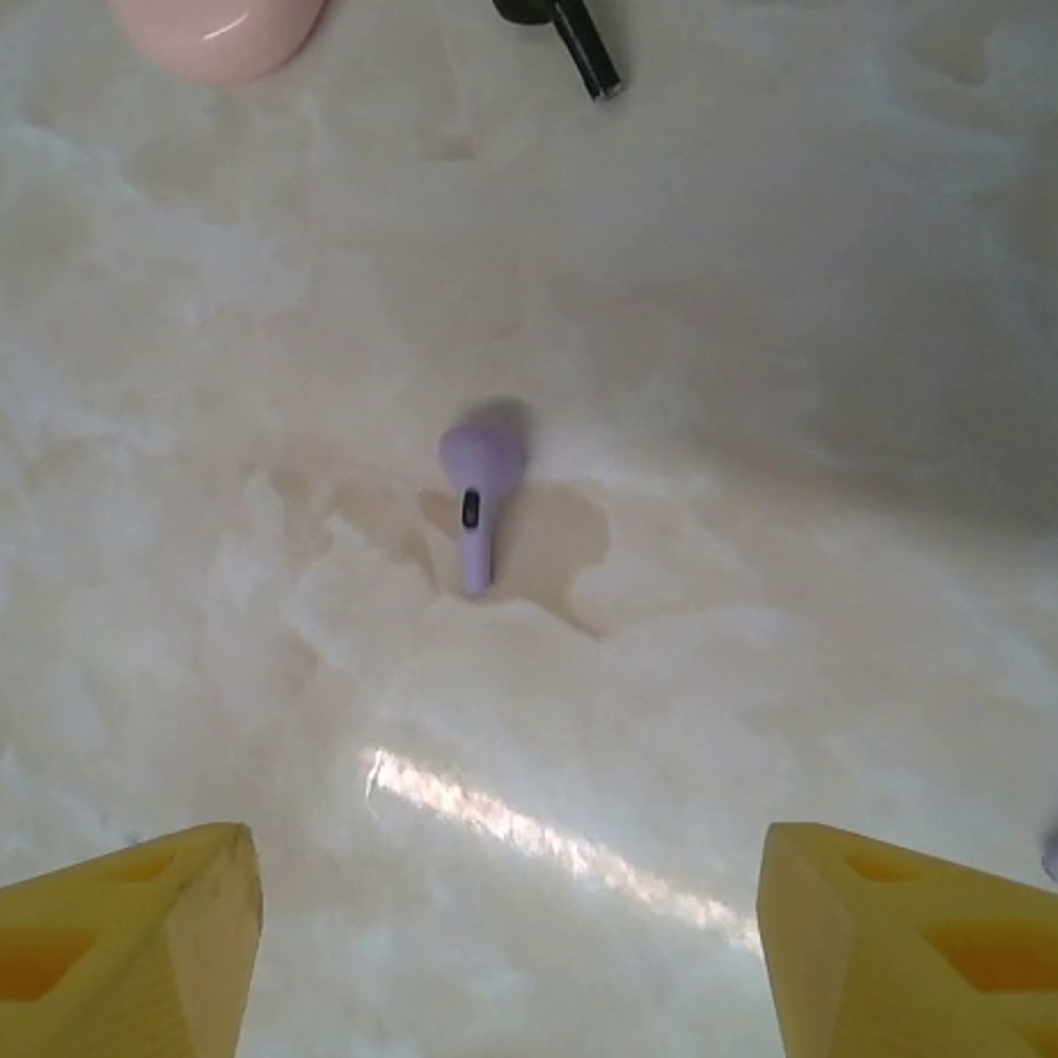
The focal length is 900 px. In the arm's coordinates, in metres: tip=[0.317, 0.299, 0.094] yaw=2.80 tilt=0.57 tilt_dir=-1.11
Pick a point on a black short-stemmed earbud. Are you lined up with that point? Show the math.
Black short-stemmed earbud: pixel (555, 14)
Going straight down, the gripper lands at: (687, 696)
Gap right in the image: about -0.020 m
Gap up in the image: about 0.119 m
Image right, in the arm's axes = (cos(yaw), sin(yaw)) = (cos(2.80), sin(2.80)) = (-0.942, 0.335)
Image up, in the arm's axes = (-sin(yaw), cos(yaw)) = (-0.335, -0.942)
Move = gap right * image right + gap up * image up = -0.020 * (-0.942, 0.335) + 0.119 * (-0.335, -0.942) = (-0.021, -0.119) m
Goal = tip + move = (0.317, 0.299) + (-0.021, -0.119) = (0.296, 0.180) m
Distance to move = sqrt((-0.021)^2 + (-0.119)^2) = 0.121 m
Lined up (within 0.02 m)? 0.121 >= 0.02, so no
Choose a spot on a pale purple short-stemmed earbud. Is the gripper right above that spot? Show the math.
Pale purple short-stemmed earbud: pixel (477, 495)
Going straight down, the gripper lands at: (687, 696)
Gap right in the image: about -0.035 m
Gap up in the image: about 0.038 m
Image right, in the arm's axes = (cos(yaw), sin(yaw)) = (cos(2.80), sin(2.80)) = (-0.942, 0.335)
Image up, in the arm's axes = (-sin(yaw), cos(yaw)) = (-0.335, -0.942)
Move = gap right * image right + gap up * image up = -0.035 * (-0.942, 0.335) + 0.038 * (-0.335, -0.942) = (0.020, -0.048) m
Goal = tip + move = (0.317, 0.299) + (0.020, -0.048) = (0.337, 0.251) m
Distance to move = sqrt(0.020^2 + (-0.048)^2) = 0.052 m
Lined up (within 0.02 m)? 0.052 >= 0.02, so no
